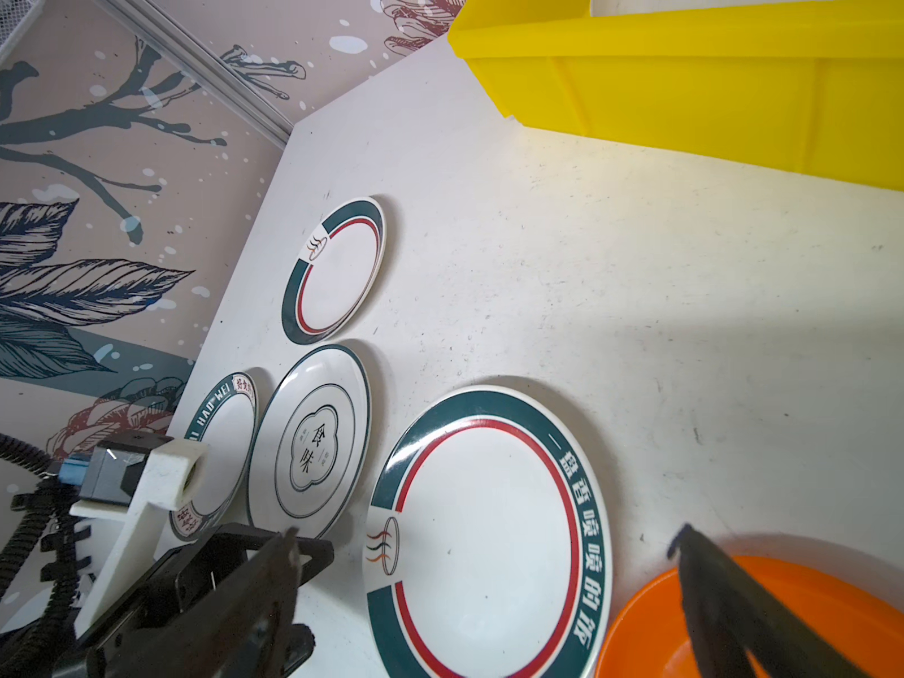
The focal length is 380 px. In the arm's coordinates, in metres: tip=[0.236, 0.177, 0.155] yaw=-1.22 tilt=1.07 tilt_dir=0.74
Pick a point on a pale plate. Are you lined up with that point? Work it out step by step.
Pale plate: at (489, 544)
Spot straight below the gripper: (639, 546)
Offset right in the image ~ -0.094 m
Offset up in the image ~ 0.001 m
Image right, in the arm's axes = (cos(yaw), sin(yaw)) = (cos(-1.22), sin(-1.22)) = (0.344, -0.939)
Image up, in the arm's axes = (-sin(yaw), cos(yaw)) = (0.939, 0.344)
Move = offset right * image right + offset up * image up = -0.094 * (0.344, -0.939) + 0.001 * (0.939, 0.344) = (-0.031, 0.089) m
Goal = tip + move = (0.236, 0.177) + (-0.031, 0.089) = (0.205, 0.266) m
Length of the move = sqrt((-0.031)**2 + 0.089**2) = 0.094 m
Lined up (within 0.02 m)? 0.094 >= 0.02, so no
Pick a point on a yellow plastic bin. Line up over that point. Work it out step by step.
Yellow plastic bin: at (877, 92)
Spot straight below the gripper: (639, 546)
Offset right in the image ~ 0.139 m
Offset up in the image ~ 0.152 m
Image right, in the arm's axes = (cos(yaw), sin(yaw)) = (cos(-1.22), sin(-1.22)) = (0.344, -0.939)
Image up, in the arm's axes = (-sin(yaw), cos(yaw)) = (0.939, 0.344)
Move = offset right * image right + offset up * image up = 0.139 * (0.344, -0.939) + 0.152 * (0.939, 0.344) = (0.191, -0.078) m
Goal = tip + move = (0.236, 0.177) + (0.191, -0.078) = (0.427, 0.099) m
Length of the move = sqrt(0.191**2 + (-0.078)**2) = 0.206 m
Lined up before the move (within 0.02 m)? 0.206 >= 0.02, so no
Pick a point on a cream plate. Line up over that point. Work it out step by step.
Cream plate: at (339, 260)
Spot straight below the gripper: (639, 546)
Offset right in the image ~ -0.301 m
Offset up in the image ~ 0.292 m
Image right, in the arm's axes = (cos(yaw), sin(yaw)) = (cos(-1.22), sin(-1.22)) = (0.344, -0.939)
Image up, in the arm's axes = (-sin(yaw), cos(yaw)) = (0.939, 0.344)
Move = offset right * image right + offset up * image up = -0.301 * (0.344, -0.939) + 0.292 * (0.939, 0.344) = (0.171, 0.383) m
Goal = tip + move = (0.236, 0.177) + (0.171, 0.383) = (0.407, 0.560) m
Length of the move = sqrt(0.171**2 + 0.383**2) = 0.419 m
Lined up before the move (within 0.02 m)? 0.419 >= 0.02, so no
